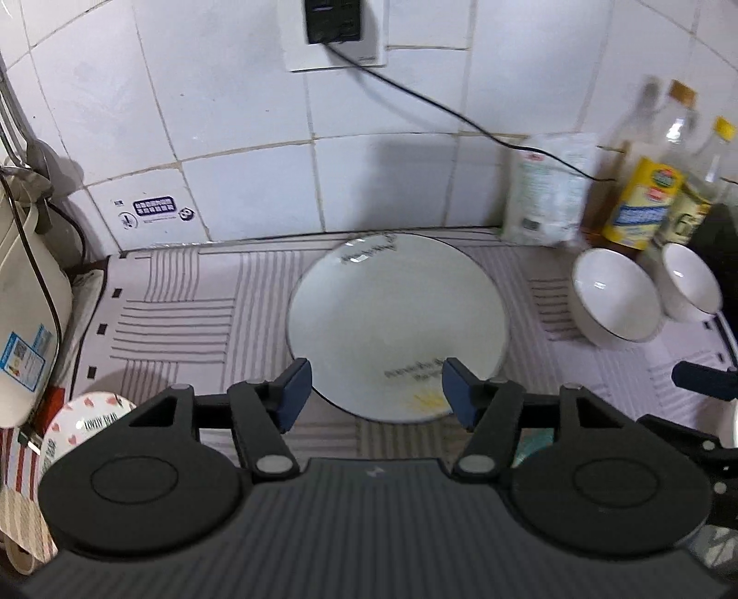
range to the striped mat @ (180, 317): 321 mm
the surface at (618, 210)/the surface at (616, 357) closer to camera: the surface at (616, 357)
estimated depth of the large white plate @ (398, 322): 318 mm
the surface at (663, 235) distance from lens: 359 mm
camera depth of the surface at (491, 161): 382 mm
the surface at (158, 79) vs the surface at (647, 303) nearer: the surface at (158, 79)
the large white plate @ (398, 322)–the striped mat @ (180, 317) distance: 226 mm
the surface at (542, 368) z distance from camera: 290 mm
